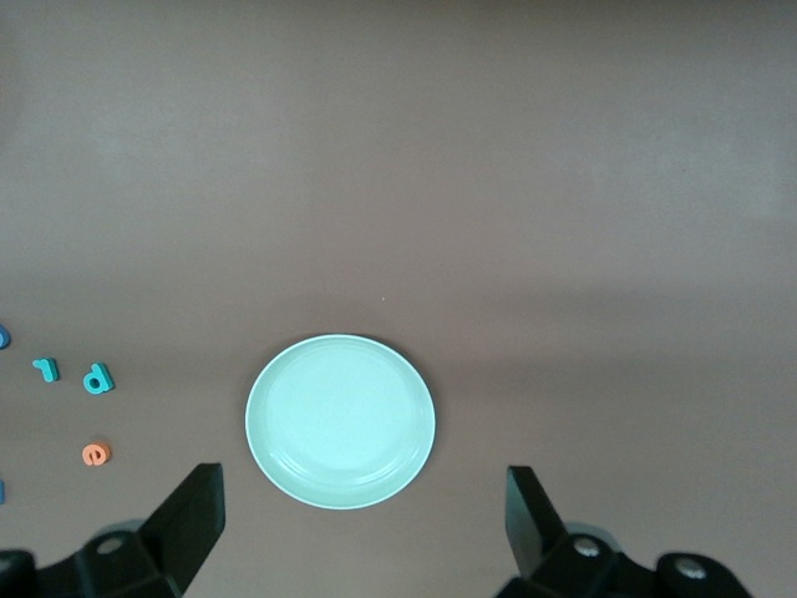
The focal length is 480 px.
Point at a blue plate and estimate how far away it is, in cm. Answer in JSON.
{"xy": [339, 408], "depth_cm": 52.3}
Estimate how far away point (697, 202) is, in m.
0.489
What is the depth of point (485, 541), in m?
0.563
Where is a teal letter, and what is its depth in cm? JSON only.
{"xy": [97, 380], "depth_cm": 51.7}
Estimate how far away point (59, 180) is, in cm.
47.4
